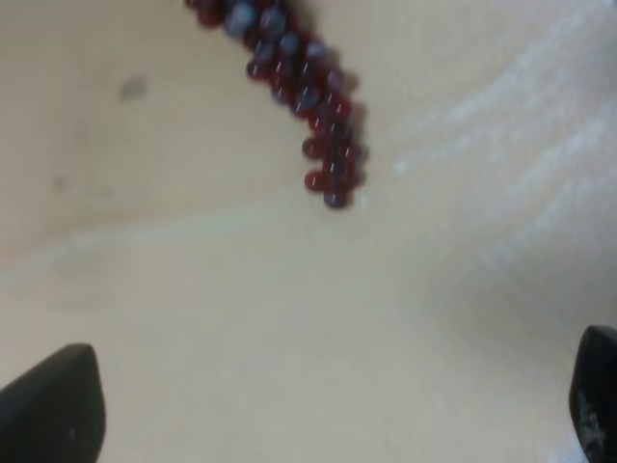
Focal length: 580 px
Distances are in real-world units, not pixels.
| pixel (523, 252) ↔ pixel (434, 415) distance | 0.13 meters |
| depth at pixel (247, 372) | 0.42 meters |
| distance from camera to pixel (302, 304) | 0.43 meters |
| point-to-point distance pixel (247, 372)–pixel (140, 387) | 0.08 meters |
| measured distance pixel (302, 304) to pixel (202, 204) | 0.11 meters |
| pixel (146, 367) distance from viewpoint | 0.43 meters |
